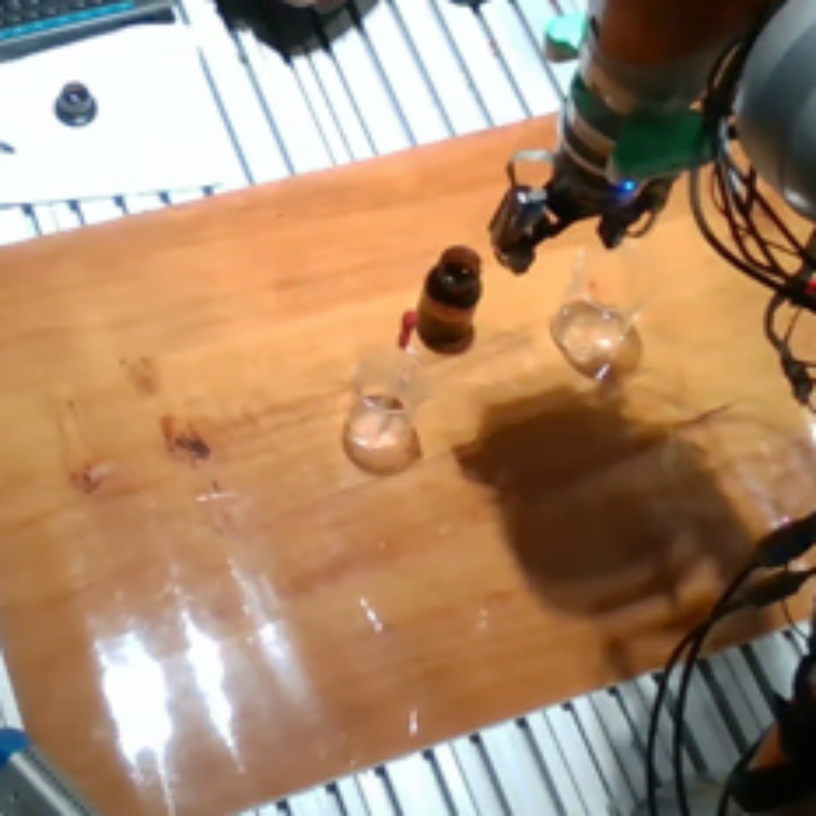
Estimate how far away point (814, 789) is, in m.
0.939
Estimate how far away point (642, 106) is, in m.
1.098
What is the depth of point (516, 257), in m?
1.306
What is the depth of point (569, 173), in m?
1.213
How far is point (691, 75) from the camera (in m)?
1.060
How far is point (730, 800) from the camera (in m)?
1.004
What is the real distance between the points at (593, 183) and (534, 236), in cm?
8.8
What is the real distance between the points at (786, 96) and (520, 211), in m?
0.387
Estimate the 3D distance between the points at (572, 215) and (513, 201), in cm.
5.0
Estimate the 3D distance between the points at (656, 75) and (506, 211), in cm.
22.1
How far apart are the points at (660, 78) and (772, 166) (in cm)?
19.9
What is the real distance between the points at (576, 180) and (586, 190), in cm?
1.1
